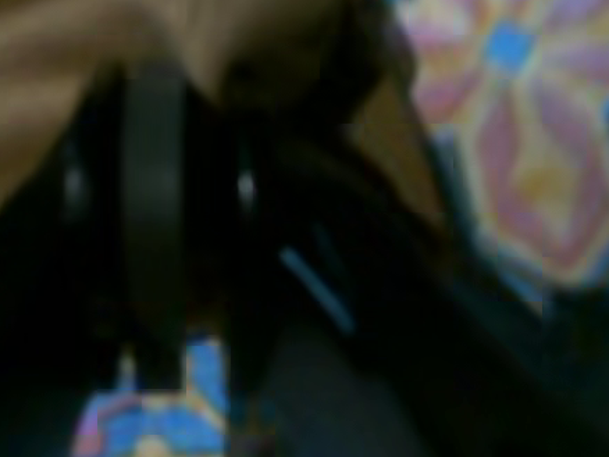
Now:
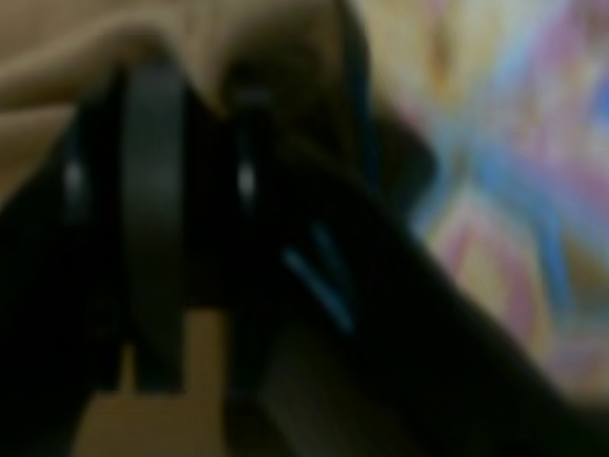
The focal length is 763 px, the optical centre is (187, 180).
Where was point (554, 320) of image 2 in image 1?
out of view
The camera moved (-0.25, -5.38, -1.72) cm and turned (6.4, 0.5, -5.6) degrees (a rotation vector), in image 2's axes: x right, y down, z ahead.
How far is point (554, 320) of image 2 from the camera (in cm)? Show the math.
Match in image 1: out of view, so can't triangulate
Estimated depth ≈ 16.8 cm
